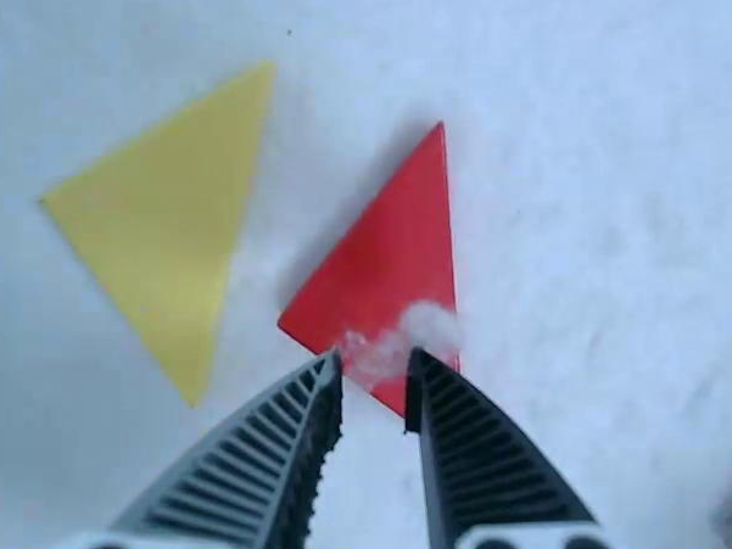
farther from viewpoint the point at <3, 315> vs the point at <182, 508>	the point at <3, 315>
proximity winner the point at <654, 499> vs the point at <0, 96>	the point at <0, 96>
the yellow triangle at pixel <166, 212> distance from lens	0.145 m
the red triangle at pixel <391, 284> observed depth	0.147 m
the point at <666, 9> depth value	0.127 m
